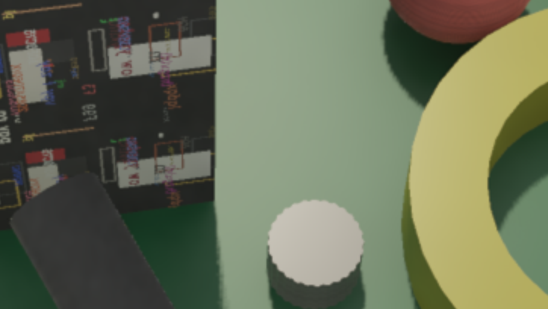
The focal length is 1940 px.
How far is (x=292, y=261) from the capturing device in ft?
1.58

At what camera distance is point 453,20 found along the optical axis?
0.51 meters

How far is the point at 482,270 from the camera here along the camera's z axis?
0.47 metres

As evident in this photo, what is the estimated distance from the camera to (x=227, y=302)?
0.49 metres

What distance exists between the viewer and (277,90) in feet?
1.72
